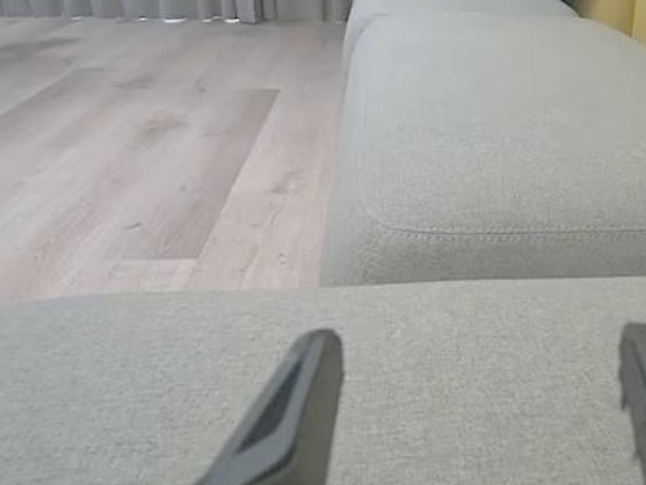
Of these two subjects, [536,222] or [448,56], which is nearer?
[536,222]

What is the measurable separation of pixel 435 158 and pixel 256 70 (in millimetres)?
2097

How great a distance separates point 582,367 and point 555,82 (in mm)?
654

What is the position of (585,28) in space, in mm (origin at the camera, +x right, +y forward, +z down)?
(517, 1364, -429)

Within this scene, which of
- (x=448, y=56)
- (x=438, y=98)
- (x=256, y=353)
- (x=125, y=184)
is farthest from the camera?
(x=125, y=184)

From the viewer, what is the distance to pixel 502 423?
29.0 cm

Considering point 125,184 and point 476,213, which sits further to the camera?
point 125,184

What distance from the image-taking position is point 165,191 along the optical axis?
5.332 ft

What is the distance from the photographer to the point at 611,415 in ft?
0.937

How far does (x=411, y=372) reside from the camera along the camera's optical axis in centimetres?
33.6

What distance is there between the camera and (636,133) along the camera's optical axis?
688mm

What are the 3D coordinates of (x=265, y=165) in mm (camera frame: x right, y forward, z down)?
(-127, 1770, -181)

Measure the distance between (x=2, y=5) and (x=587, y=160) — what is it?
3728mm

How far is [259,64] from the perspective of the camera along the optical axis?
2770 millimetres

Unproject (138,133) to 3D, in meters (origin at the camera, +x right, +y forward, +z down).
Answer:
(-0.463, 2.005, -0.280)

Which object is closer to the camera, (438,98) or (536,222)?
(536,222)

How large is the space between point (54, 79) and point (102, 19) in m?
1.254

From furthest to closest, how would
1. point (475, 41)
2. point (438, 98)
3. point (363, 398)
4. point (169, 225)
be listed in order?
1. point (169, 225)
2. point (475, 41)
3. point (438, 98)
4. point (363, 398)

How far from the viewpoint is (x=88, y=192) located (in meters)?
1.639

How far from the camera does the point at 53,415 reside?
33.8cm

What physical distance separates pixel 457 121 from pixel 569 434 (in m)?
0.529

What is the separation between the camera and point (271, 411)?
0.305ft

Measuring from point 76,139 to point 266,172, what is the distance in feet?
1.880
